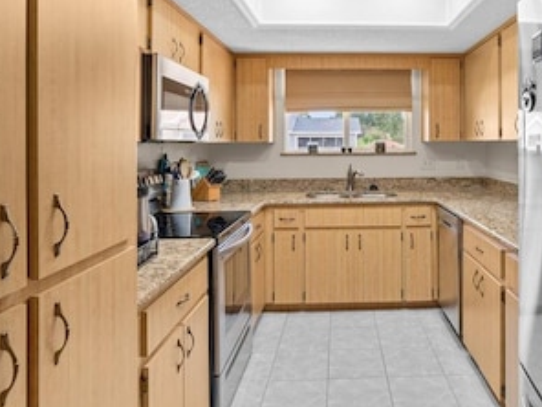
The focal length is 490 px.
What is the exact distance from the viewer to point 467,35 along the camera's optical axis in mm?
3252

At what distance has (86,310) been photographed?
48.6 inches

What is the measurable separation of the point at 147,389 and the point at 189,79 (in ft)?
5.47

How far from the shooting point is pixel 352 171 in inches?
174

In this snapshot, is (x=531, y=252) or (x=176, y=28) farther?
(x=176, y=28)

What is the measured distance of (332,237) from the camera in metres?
3.97

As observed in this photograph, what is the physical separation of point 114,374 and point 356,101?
3452 millimetres

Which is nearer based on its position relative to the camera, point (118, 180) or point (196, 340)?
point (118, 180)

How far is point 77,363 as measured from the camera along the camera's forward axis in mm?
1207

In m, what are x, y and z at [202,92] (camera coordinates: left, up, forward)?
(0.38, 0.68, 2.99)

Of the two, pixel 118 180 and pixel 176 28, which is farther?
pixel 176 28

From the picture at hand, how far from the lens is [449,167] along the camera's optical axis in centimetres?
443

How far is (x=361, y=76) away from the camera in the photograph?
4.28m

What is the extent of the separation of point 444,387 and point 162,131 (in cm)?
200

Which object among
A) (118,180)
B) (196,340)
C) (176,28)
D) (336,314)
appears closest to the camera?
(118,180)

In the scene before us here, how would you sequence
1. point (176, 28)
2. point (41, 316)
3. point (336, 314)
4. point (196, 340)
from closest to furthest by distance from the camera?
point (41, 316), point (196, 340), point (176, 28), point (336, 314)

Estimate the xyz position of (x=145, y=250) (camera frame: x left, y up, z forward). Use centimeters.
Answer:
(44, -16, 199)

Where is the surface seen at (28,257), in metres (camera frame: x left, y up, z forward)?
(0.42, -0.09, 1.02)

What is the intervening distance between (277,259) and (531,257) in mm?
2870

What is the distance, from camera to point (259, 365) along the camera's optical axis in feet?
10.4

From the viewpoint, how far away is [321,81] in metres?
4.35

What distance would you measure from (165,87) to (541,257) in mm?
1923

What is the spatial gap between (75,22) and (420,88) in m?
3.67
